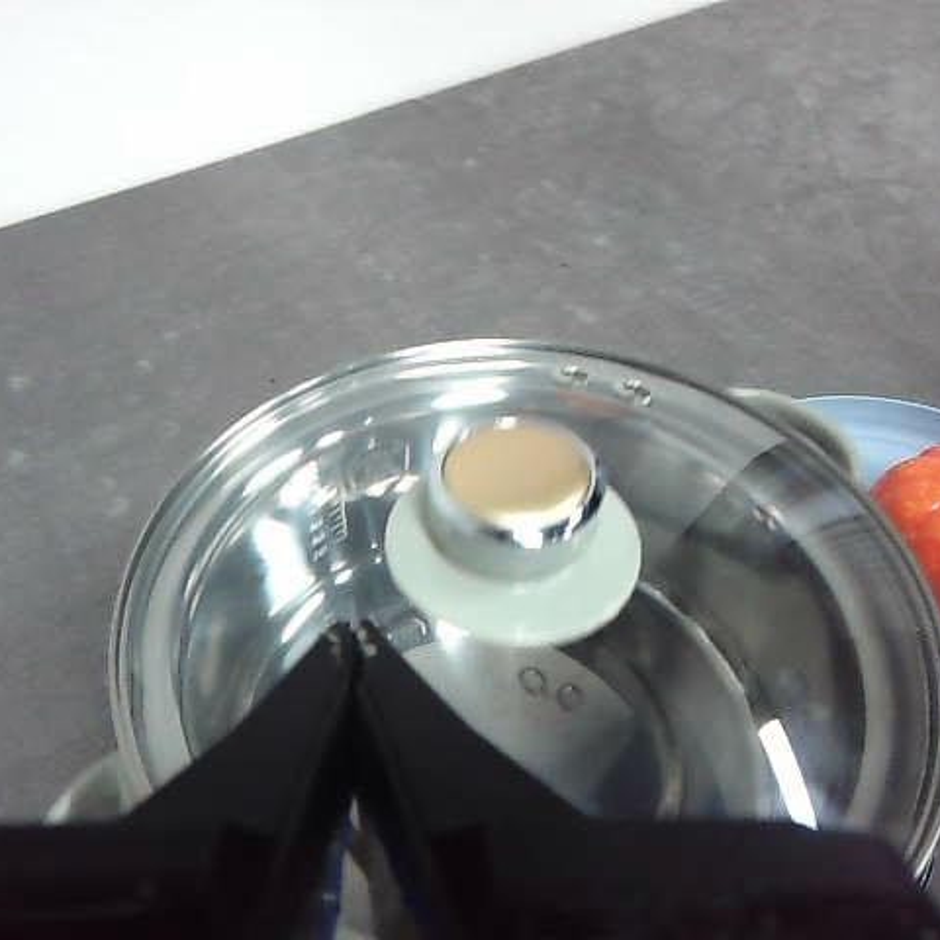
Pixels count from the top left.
<question>Can I get the width of the lid knob? Give it in cm.</question>
<answer>4.2</answer>
<question>what is distance of the lid knob to the camera
Give it in cm.</question>
<answer>22.7</answer>
